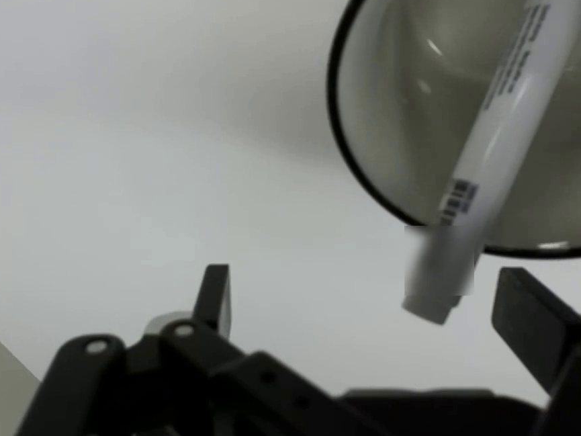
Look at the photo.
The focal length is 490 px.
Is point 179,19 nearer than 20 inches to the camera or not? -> yes
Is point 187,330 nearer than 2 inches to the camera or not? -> no
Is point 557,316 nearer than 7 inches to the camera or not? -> yes
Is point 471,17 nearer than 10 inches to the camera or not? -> yes
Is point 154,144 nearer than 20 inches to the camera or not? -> yes
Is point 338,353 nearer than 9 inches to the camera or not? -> no
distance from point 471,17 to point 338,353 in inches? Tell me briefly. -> It's about 11.2 inches.
